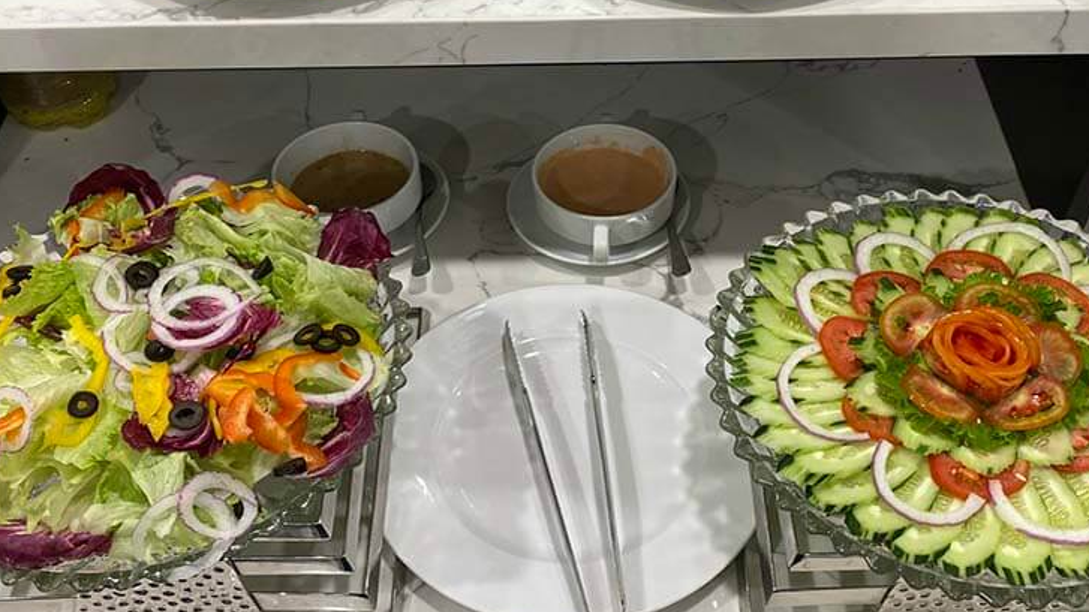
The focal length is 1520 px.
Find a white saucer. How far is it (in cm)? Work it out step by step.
Location: (577, 249)
Edge pixels: (505, 216), (682, 231)
Size in the image = √((682 - 505)² + (231 - 216)²) = 178 px
Actual size ≈ 16.1 cm
Depth = focal length · actual size / size in the image = 1520 · 16.1 / 178 = 137.5 cm
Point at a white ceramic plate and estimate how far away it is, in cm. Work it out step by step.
Location: (495, 475)
Edge pixels: (394, 469), (727, 443)
Size in the image = √((727 - 394)² + (469 - 443)²) = 334 px
Actual size ≈ 26.0 cm
Depth = focal length · actual size / size in the image = 1520 · 26.0 / 334 = 118.3 cm
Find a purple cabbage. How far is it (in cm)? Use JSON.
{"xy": [23, 545], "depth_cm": 94.2}
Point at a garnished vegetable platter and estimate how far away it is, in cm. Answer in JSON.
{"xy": [138, 379], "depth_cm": 96.1}
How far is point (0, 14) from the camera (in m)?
1.16
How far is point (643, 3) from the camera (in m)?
1.16
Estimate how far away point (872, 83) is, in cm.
159.6
